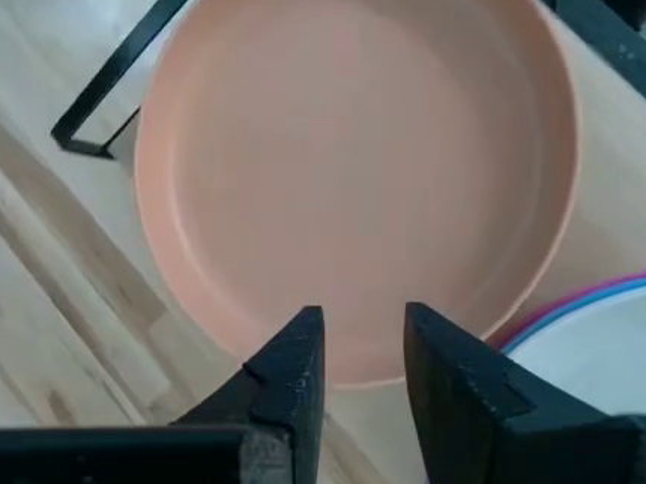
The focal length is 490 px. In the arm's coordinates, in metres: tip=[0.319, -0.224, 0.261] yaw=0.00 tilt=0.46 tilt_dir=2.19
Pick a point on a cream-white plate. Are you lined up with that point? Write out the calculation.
Cream-white plate: pixel (642, 378)
Spot straight below the gripper: (412, 287)
Gap right in the picture ≈ 0.090 m
Gap up in the picture ≈ -0.033 m
Picture right, in the arm's axes = (cos(yaw), sin(yaw)) = (cos(0.00), sin(0.00)) = (1.000, 0.000)
Picture up, in the arm's axes = (-sin(yaw), cos(yaw)) = (0.000, 1.000)
Move = gap right * picture right + gap up * picture up = 0.090 * (1.000, 0.000) + (-0.033) * (0.000, 1.000) = (0.090, -0.033) m
New position = tip + move = (0.319, -0.224) + (0.090, -0.033) = (0.409, -0.257) m
Length of the move = sqrt(0.090^2 + (-0.033)^2) = 0.096 m
Lined up (within 0.02 m)? 0.096 >= 0.02, so no
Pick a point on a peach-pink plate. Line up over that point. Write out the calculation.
Peach-pink plate: pixel (353, 151)
Spot straight below the gripper: (412, 287)
Gap right in the picture ≈ -0.027 m
Gap up in the picture ≈ 0.063 m
Picture right, in the arm's axes = (cos(yaw), sin(yaw)) = (cos(0.00), sin(0.00)) = (1.000, 0.000)
Picture up, in the arm's axes = (-sin(yaw), cos(yaw)) = (0.000, 1.000)
Move = gap right * picture right + gap up * picture up = -0.027 * (1.000, 0.000) + 0.063 * (0.000, 1.000) = (-0.027, 0.063) m
New position = tip + move = (0.319, -0.224) + (-0.027, 0.063) = (0.292, -0.161) m
Length of the move = sqrt((-0.027)^2 + 0.063^2) = 0.069 m
Lined up already (within 0.02 m)? 0.069 >= 0.02, so no
